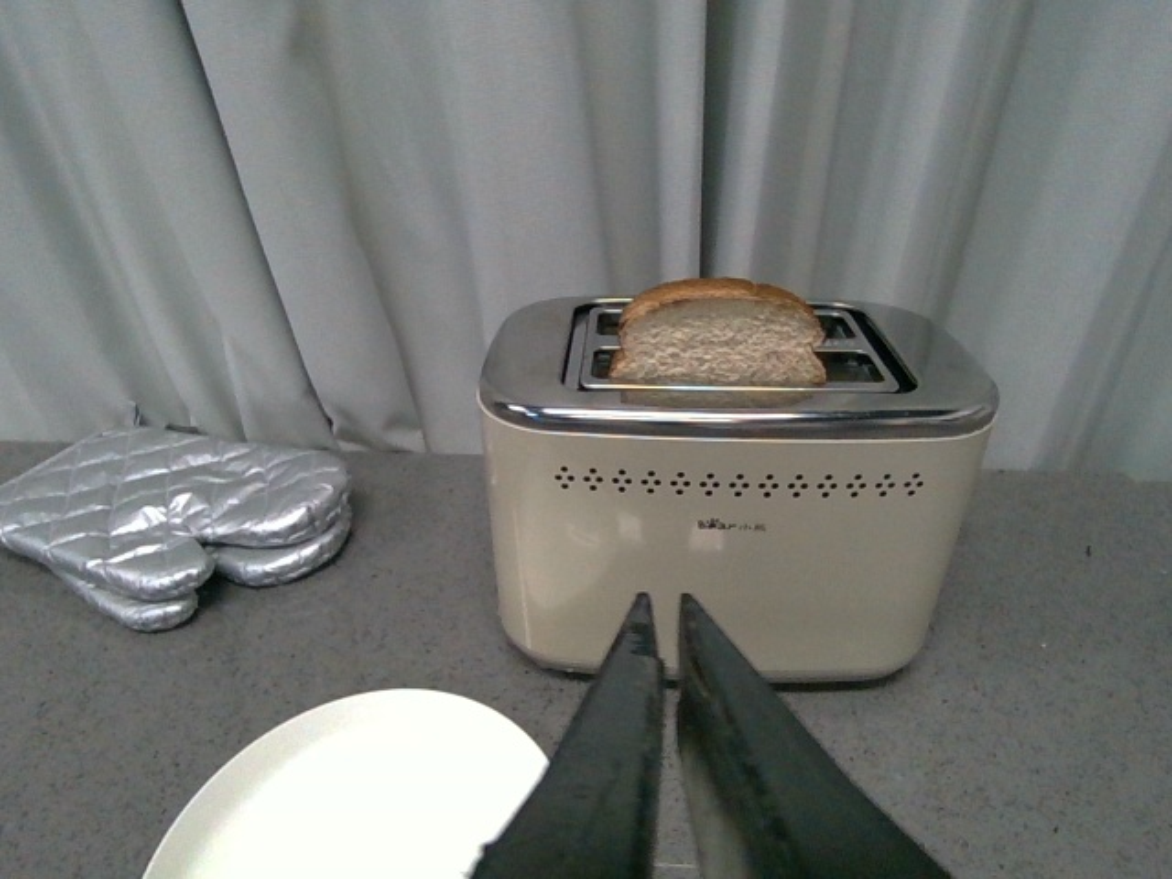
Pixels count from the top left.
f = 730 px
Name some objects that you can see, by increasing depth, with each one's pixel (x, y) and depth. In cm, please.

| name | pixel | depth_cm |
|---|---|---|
| bread slice | [718, 332] | 33.8 |
| cream toaster | [819, 528] | 34.8 |
| white plate | [412, 784] | 36.1 |
| silver oven mitt | [132, 520] | 49.6 |

